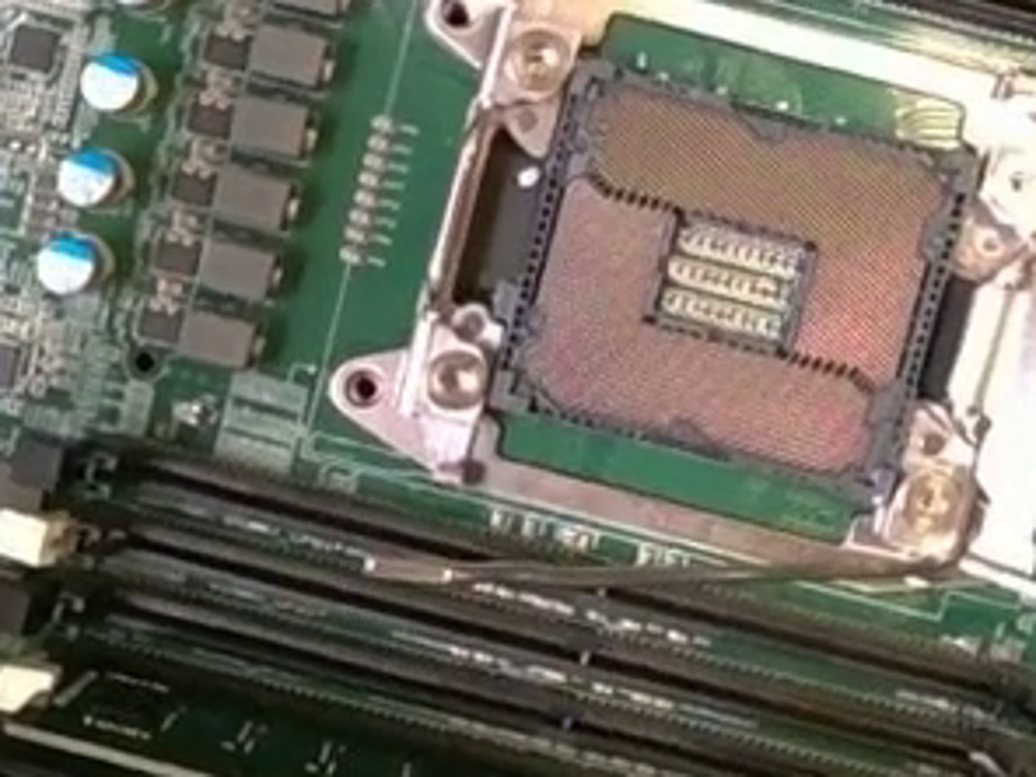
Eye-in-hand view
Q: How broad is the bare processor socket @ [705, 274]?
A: I'd say 5.8 cm.
